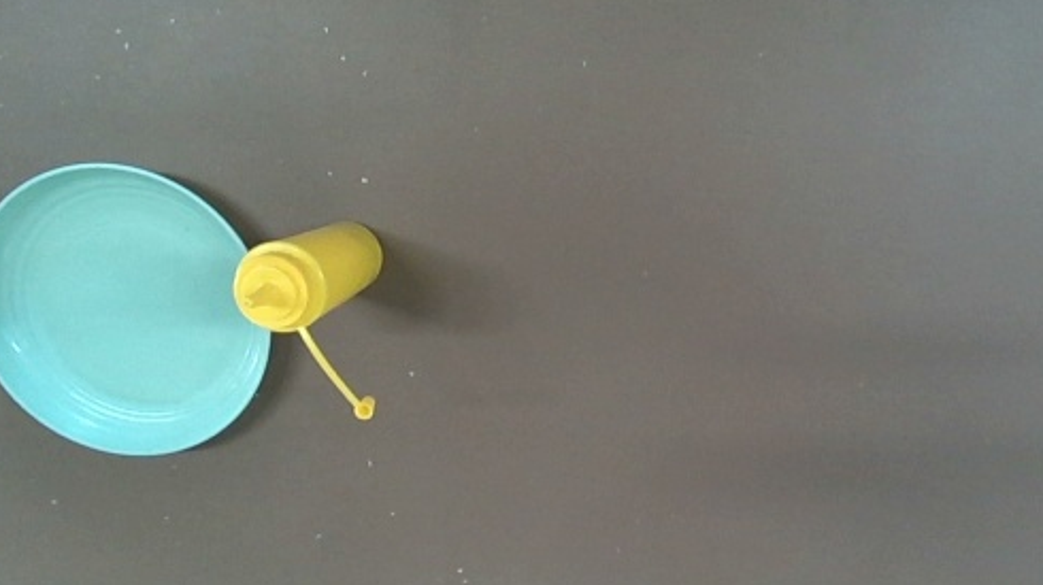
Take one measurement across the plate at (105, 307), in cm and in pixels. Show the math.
Physical size ≈ 19.7 cm
Opposite edges: (74, 167), (155, 454)
Size in pixels = √((155 − 74)² + (454 − 167)²) = 298 px
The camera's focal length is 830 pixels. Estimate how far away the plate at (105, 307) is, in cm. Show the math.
Depth = focal length × physical size / size in pixels = 830 × 19.7 / 298 = 54.9 cm
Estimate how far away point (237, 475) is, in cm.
60.3
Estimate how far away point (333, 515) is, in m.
0.612
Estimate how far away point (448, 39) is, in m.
0.525
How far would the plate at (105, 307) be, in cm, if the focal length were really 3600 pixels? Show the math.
Depth = focal length × physical size / size in pixels = 3600 × 19.7 / 298 = 238.0 cm
